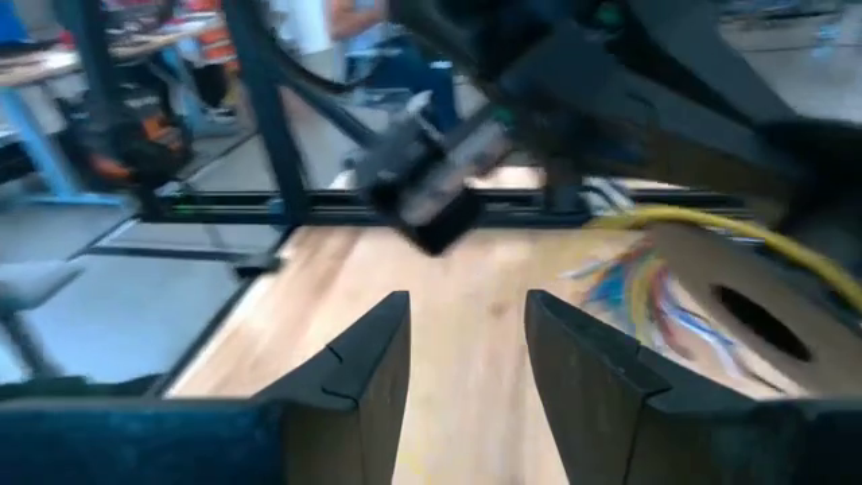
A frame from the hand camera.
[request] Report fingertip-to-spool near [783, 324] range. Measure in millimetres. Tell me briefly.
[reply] 73 millimetres in a straight line.
